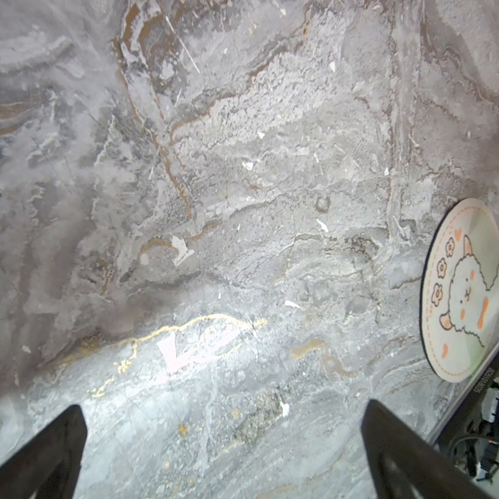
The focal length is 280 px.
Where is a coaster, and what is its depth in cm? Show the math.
Pixel: (465, 274)
Edges: (440, 377), (483, 203)
Span in pixels = √((483 − 440)² + (377 − 203)²) = 179 px
Real span ≈ 17.7 cm
Distance from the camera = focal length × real span / span in pixels = 280 × 17.7 / 179 = 27.7 cm
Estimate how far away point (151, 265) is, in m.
0.136
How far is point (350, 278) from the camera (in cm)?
20.5
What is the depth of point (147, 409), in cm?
13.9
